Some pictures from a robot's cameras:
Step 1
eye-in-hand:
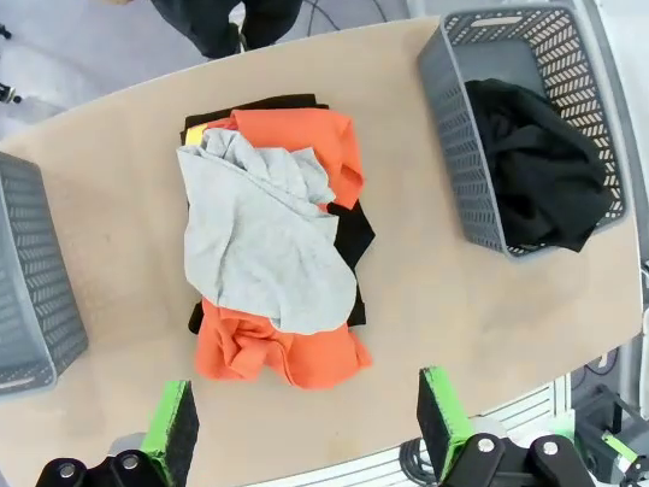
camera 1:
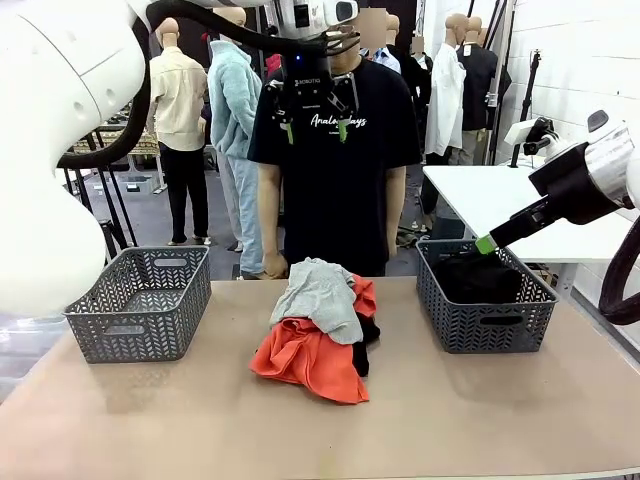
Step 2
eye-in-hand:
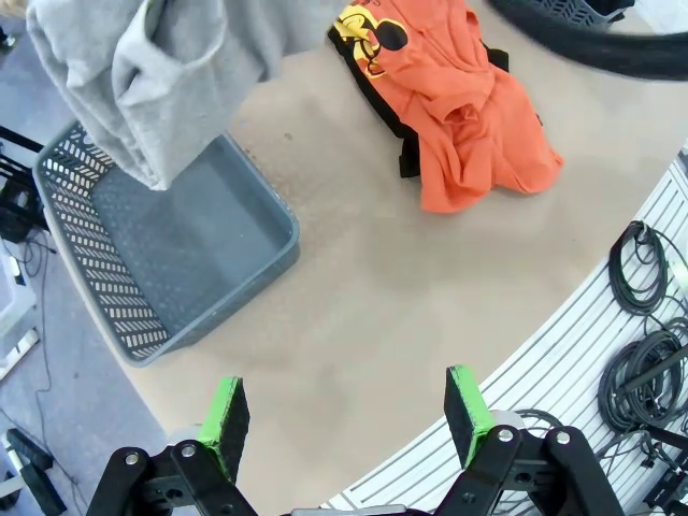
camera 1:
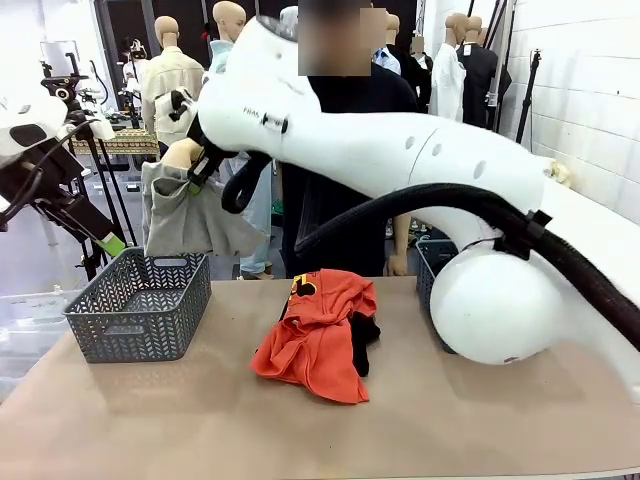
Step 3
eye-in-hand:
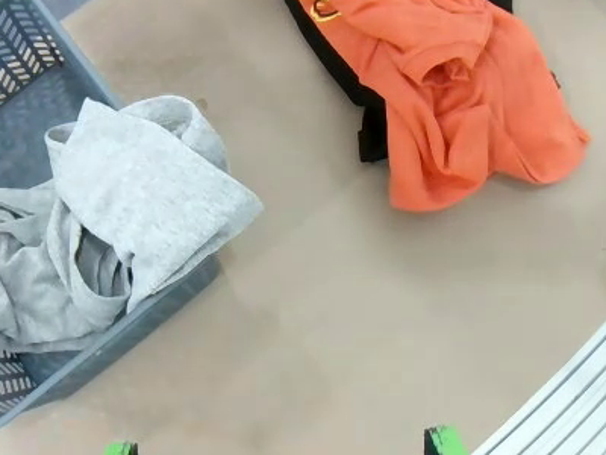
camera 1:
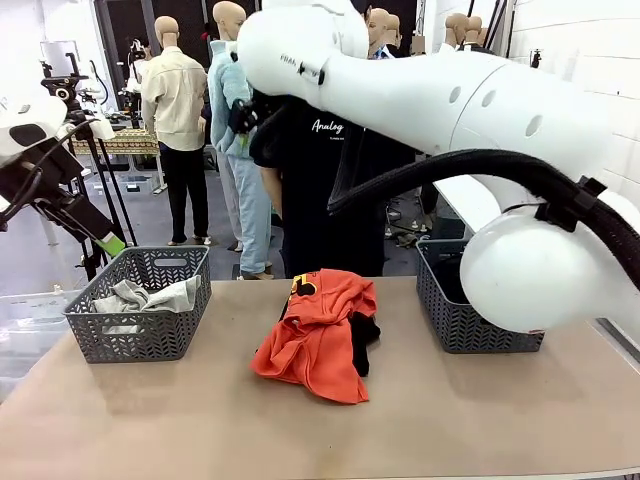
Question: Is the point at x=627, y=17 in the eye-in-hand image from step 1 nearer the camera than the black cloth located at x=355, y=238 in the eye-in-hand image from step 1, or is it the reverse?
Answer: black cloth located at x=355, y=238 in the eye-in-hand image from step 1

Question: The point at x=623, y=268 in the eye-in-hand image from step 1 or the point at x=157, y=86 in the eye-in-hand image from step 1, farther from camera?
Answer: point at x=623, y=268 in the eye-in-hand image from step 1

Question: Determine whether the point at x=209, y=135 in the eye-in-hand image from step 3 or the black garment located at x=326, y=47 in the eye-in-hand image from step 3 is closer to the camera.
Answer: point at x=209, y=135 in the eye-in-hand image from step 3

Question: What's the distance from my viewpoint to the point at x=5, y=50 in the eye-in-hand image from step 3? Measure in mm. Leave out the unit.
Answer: 442

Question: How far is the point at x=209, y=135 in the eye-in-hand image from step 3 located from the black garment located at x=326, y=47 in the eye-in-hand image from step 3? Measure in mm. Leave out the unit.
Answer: 227

